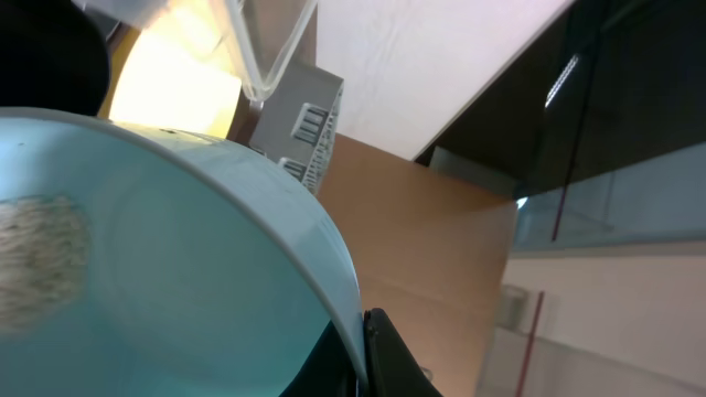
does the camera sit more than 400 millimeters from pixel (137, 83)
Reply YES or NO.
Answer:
NO
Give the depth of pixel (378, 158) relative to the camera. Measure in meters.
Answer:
around 1.208 meters
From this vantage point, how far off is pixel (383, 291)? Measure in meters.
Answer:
around 1.138 meters
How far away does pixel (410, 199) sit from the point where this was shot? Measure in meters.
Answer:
around 1.199 meters
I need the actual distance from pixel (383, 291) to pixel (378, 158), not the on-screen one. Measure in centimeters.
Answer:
around 43.7 centimeters
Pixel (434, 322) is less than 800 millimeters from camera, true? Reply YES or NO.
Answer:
NO
